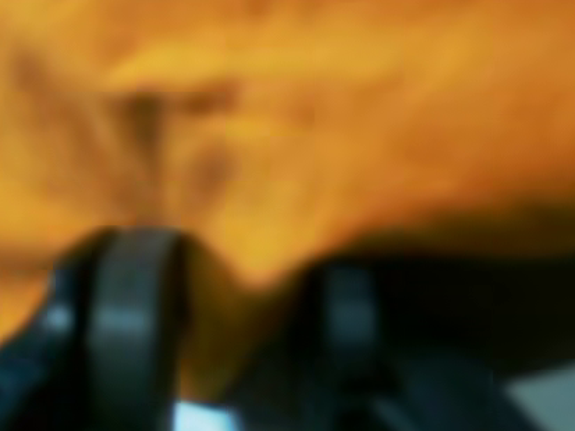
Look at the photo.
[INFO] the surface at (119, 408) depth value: 8.6 cm.
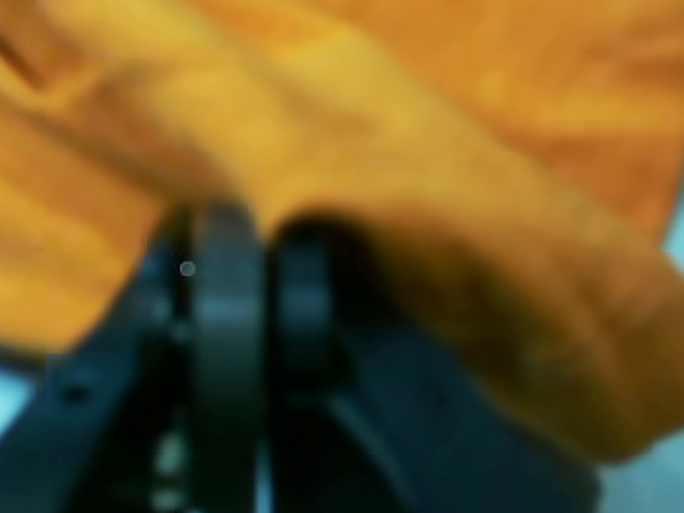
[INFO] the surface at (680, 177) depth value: 15.7 cm.
